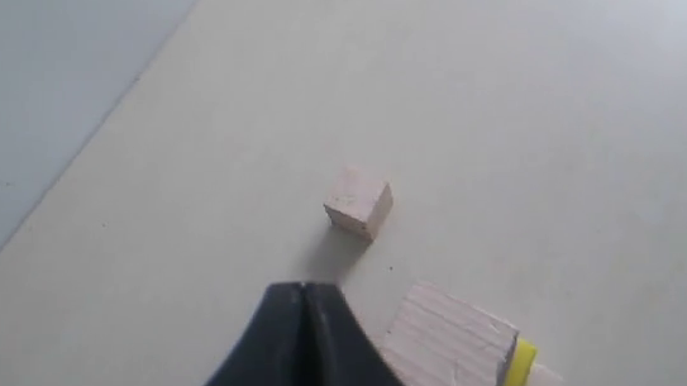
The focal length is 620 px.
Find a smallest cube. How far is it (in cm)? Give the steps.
Position in the image: (359, 201)
Edge pixels: (345, 230), (372, 176)
Span in the image = sqrt((372 - 345)**2 + (230 - 176)**2) = 60 px
Actual span ~ 5.0 cm
Depth = focal length * actual span / span in the image = 620 * 5.0 / 60 = 51.7 cm
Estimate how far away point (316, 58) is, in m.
0.61
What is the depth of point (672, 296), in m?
0.43
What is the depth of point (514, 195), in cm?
49.5
